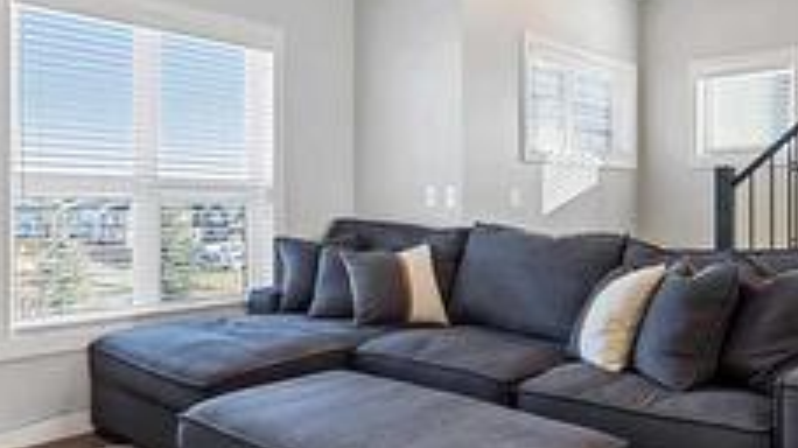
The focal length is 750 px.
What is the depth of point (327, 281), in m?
3.599
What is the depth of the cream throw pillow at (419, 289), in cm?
350.0
